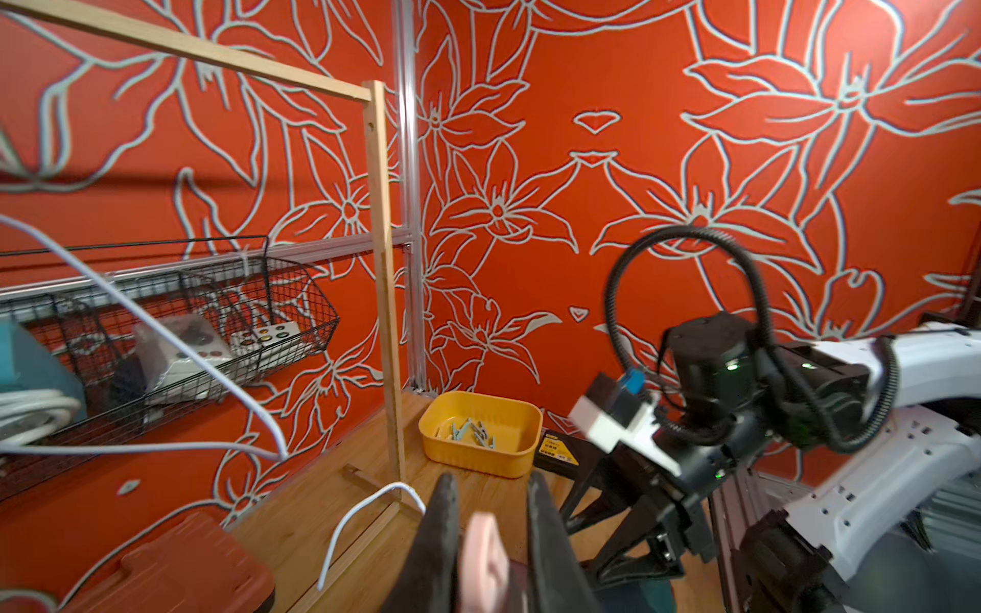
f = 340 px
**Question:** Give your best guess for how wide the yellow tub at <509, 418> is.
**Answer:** 16.5 centimetres.

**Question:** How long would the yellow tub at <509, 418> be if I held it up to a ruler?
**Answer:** 25.2 centimetres.

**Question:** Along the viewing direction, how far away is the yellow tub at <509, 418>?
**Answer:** 78.5 centimetres.

